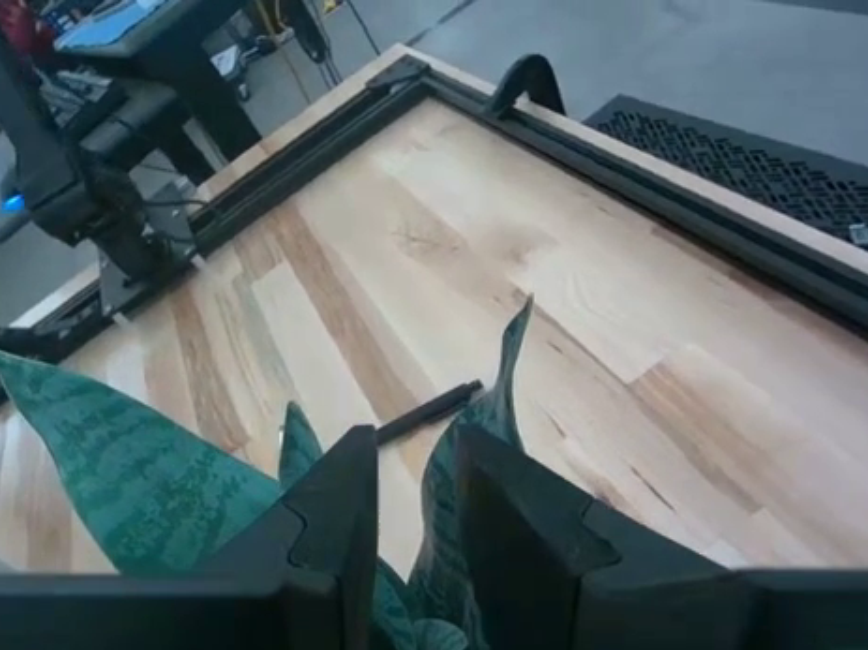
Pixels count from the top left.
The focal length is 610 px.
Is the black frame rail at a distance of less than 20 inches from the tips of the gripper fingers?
Yes
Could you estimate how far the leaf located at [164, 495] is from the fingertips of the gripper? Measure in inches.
3.2 inches
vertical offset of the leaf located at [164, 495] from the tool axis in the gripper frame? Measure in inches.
Down: 1.5 inches
